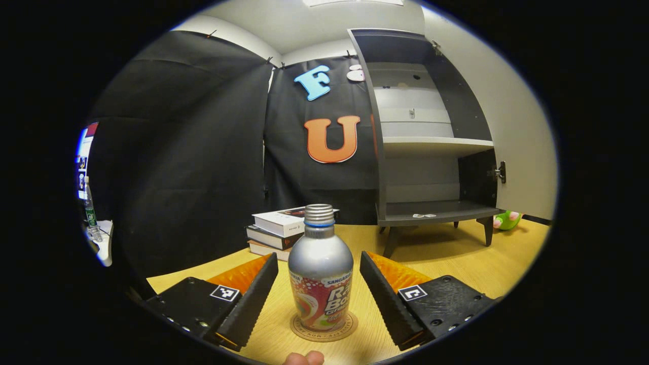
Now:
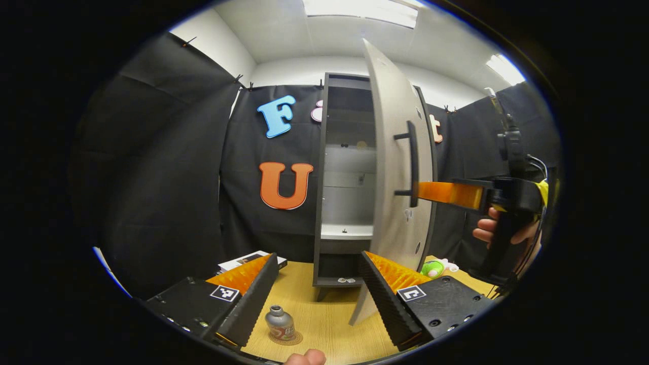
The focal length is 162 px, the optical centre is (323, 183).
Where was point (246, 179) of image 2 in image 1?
[291, 139]
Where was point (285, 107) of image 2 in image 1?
[320, 74]
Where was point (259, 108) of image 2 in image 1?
[296, 79]
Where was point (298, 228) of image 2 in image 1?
[352, 182]
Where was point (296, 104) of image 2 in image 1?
[330, 71]
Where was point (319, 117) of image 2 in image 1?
[356, 76]
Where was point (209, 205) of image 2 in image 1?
[252, 167]
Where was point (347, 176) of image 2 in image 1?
[398, 113]
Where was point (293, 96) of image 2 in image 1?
[326, 65]
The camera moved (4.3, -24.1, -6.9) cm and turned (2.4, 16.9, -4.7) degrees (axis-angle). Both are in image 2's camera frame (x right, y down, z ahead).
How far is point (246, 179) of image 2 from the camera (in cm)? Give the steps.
Same point in image 1: (291, 139)
Lens distortion: too large to triangulate
Depth by eye ~ 84.7 cm
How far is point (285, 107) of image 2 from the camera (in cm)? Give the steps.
Same point in image 1: (320, 74)
Lens distortion: too large to triangulate
Depth by eye ~ 94.2 cm
